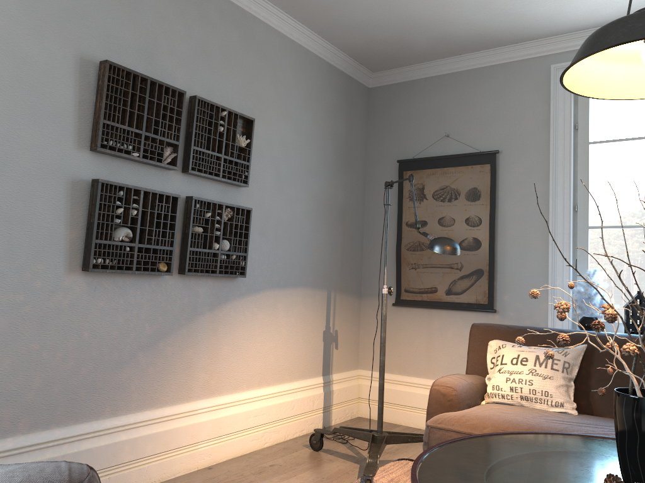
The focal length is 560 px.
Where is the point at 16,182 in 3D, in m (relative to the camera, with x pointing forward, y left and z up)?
(2.25, 1.23, 0.23)

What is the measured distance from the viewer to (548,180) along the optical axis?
374 cm

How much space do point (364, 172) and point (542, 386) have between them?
7.47 ft

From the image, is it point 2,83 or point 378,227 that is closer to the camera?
point 2,83

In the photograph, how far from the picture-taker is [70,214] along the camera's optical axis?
96.1 inches

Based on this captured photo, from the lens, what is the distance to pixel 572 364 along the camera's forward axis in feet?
9.43

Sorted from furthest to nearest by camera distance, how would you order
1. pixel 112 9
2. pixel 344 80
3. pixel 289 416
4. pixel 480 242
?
pixel 344 80 > pixel 480 242 > pixel 289 416 > pixel 112 9

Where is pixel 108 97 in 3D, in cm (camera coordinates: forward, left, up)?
(253, 97, 64)

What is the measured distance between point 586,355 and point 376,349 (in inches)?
68.0

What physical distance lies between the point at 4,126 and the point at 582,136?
3333mm

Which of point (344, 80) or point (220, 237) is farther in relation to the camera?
point (344, 80)

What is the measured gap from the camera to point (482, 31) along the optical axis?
3.72 m

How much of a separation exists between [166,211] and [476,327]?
1914 millimetres

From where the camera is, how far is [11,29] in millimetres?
2241

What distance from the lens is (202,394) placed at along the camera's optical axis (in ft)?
10.1

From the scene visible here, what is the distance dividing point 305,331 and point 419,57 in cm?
219

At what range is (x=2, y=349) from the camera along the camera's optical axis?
7.23 feet

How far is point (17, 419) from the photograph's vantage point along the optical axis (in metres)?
2.25

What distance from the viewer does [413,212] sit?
4.24 metres

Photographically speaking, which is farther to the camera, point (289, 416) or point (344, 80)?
point (344, 80)

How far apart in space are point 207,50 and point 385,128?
1803 millimetres

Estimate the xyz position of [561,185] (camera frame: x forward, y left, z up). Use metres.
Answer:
(3.68, -1.58, 0.35)

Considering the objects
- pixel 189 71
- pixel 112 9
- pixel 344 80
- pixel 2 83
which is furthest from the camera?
pixel 344 80
